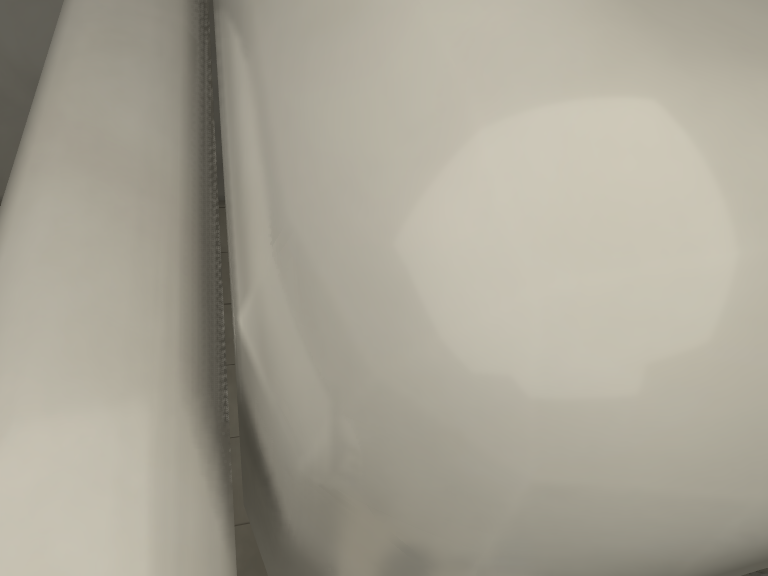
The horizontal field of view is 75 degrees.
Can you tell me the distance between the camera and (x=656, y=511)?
0.233 metres

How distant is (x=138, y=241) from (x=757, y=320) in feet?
1.538

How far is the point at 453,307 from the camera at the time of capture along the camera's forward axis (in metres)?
0.220

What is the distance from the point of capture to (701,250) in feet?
0.691

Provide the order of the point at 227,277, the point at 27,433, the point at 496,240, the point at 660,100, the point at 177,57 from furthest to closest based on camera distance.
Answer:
the point at 227,277
the point at 177,57
the point at 27,433
the point at 660,100
the point at 496,240

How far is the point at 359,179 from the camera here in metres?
0.259

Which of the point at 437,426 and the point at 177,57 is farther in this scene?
the point at 177,57

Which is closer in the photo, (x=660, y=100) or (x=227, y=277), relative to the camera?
(x=660, y=100)

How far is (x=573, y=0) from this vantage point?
28.2cm

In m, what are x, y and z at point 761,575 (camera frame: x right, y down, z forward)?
(0.985, 0.750, 1.309)

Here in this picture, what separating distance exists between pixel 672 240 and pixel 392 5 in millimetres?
212

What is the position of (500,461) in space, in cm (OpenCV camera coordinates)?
(5.1, 7.6, 22.0)

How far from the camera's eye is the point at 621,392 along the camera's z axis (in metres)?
0.214

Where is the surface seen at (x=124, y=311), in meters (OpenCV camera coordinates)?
(-0.217, 0.020, 0.420)

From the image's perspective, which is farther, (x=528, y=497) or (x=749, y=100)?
(x=749, y=100)

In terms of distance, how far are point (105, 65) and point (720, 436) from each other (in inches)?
28.43

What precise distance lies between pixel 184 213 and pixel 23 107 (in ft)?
6.463

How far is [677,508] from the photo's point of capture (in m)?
0.232

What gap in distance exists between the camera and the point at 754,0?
32.9cm

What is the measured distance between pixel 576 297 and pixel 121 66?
2.133 feet

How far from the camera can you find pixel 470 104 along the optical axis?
0.238 metres

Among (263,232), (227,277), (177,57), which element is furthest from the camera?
(227,277)

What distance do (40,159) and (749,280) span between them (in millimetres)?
605
